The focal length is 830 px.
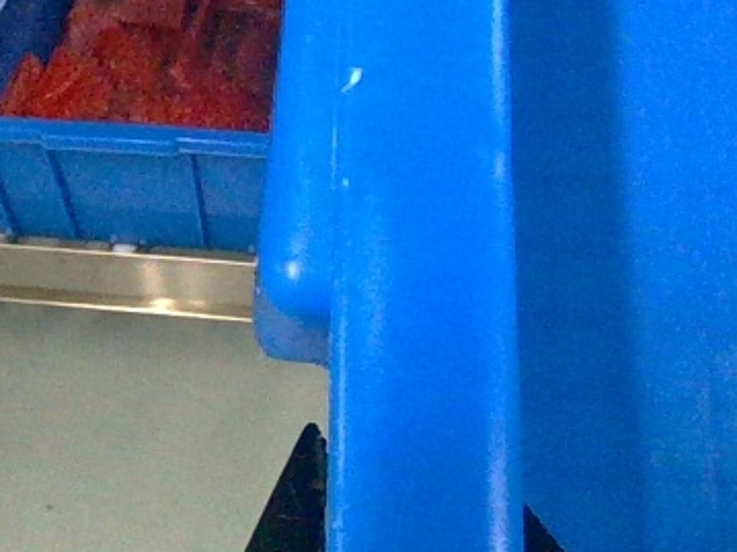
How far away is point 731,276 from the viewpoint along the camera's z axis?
23.7 cm

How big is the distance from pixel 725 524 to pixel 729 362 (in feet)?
0.14

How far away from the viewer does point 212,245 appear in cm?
85.6

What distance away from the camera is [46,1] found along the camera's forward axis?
3.058 ft

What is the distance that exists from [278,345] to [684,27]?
219 mm

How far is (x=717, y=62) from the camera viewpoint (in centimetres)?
25.4

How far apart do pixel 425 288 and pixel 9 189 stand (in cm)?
82.6

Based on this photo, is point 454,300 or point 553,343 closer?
point 454,300

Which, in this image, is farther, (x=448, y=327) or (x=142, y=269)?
(x=142, y=269)

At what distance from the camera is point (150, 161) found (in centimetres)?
76.6

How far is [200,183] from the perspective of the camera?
0.79 meters

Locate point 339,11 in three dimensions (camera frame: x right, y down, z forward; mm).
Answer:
(-3, -24, 75)

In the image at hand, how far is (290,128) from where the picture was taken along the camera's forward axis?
0.241 ft

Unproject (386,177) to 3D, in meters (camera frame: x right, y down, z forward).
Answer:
(0.001, -0.008, 0.071)

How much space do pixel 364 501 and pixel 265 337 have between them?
2.2 cm

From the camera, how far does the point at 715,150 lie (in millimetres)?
247

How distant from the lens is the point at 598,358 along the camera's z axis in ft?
0.74

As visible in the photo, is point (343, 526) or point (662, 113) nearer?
point (343, 526)

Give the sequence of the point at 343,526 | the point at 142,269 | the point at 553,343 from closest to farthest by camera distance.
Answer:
the point at 343,526, the point at 553,343, the point at 142,269

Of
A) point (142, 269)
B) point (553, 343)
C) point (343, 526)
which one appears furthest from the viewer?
point (142, 269)

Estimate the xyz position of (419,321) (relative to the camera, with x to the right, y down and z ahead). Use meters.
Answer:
(0.004, 0.004, 0.068)

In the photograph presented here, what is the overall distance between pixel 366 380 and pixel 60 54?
37.61 inches

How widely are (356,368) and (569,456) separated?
0.531 ft
